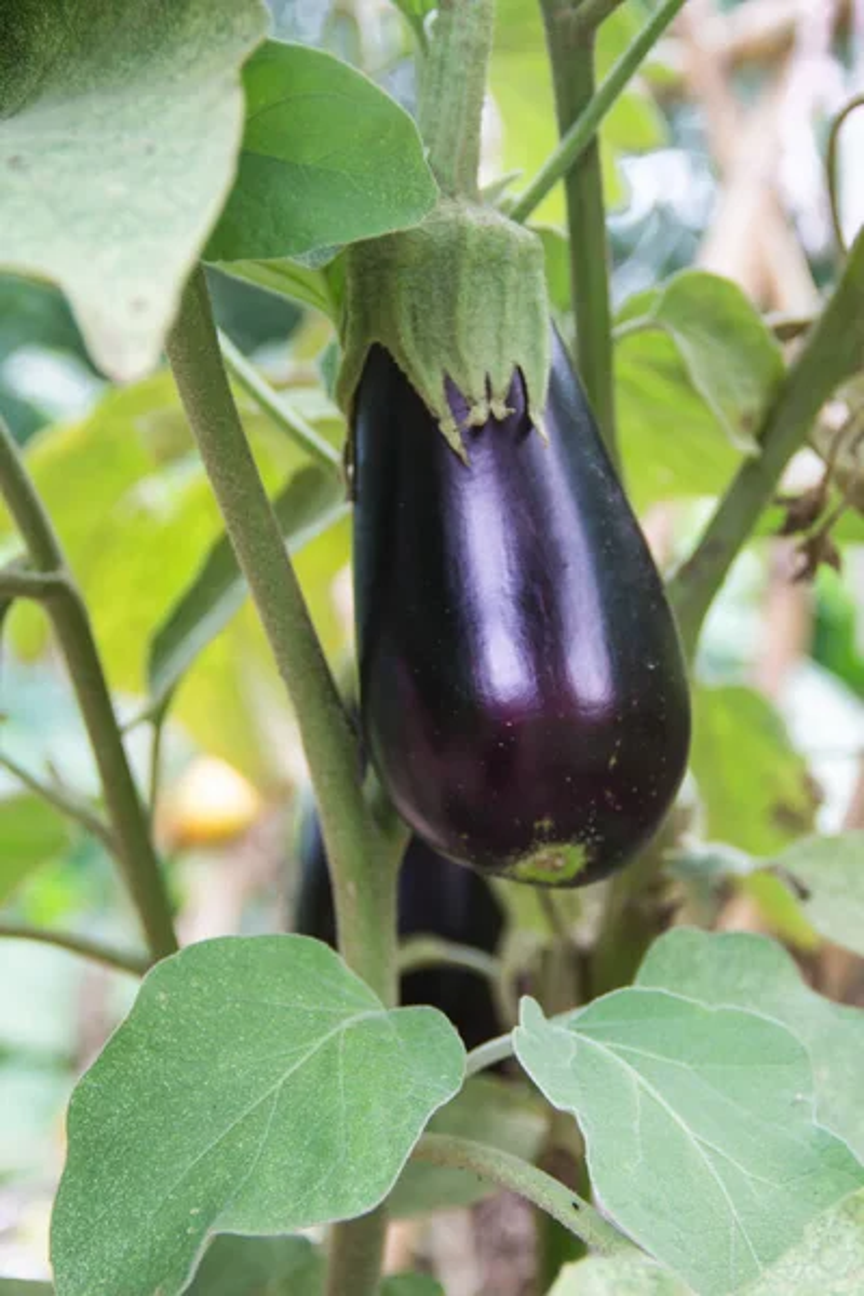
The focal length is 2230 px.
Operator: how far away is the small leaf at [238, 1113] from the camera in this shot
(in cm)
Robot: Around 50.7 centimeters
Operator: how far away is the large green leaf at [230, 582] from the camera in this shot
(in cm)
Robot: Around 72.7 centimeters
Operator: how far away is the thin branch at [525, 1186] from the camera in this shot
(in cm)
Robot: Around 53.9 centimeters
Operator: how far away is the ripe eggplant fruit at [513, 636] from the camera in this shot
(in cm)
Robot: Around 55.7 centimeters
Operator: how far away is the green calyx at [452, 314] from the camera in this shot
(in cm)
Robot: Around 56.1 centimeters
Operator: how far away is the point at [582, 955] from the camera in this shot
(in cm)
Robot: Around 78.0 centimeters
